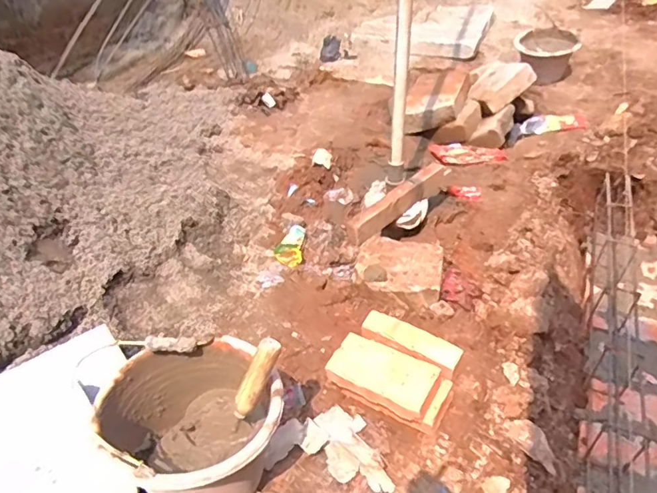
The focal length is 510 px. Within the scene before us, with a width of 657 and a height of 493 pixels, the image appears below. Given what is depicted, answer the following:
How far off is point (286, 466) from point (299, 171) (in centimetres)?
90.2

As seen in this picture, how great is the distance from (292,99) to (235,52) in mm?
469

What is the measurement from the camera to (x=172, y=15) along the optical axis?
2.15 m

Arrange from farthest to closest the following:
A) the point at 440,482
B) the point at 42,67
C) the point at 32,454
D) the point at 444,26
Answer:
the point at 444,26 > the point at 42,67 > the point at 440,482 > the point at 32,454

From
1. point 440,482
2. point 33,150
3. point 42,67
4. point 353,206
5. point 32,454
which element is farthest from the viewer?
point 42,67

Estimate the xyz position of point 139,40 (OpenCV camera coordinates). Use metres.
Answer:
(-0.810, -0.878, 2.107)

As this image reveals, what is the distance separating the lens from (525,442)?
2.937 ft

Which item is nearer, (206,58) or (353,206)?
(353,206)

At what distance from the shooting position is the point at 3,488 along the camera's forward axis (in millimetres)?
666

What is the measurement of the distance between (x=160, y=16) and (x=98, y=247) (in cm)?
151.7

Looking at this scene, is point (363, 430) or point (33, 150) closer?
point (363, 430)

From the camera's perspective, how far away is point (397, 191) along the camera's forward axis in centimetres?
127.5

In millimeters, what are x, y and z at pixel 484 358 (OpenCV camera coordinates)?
(306, 222, 1026)

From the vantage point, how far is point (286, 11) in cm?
258.7

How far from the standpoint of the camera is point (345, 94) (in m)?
1.99

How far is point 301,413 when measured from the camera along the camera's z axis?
951mm

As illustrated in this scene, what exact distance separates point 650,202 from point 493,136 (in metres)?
0.49

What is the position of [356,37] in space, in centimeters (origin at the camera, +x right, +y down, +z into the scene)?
(12.1, -93.2, 227.3)

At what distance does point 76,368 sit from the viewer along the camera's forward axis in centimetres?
76.5

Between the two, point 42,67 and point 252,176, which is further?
point 42,67

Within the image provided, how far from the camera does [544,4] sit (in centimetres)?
243.9

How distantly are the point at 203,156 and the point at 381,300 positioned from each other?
0.74 meters

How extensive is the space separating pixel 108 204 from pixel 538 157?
4.127 feet
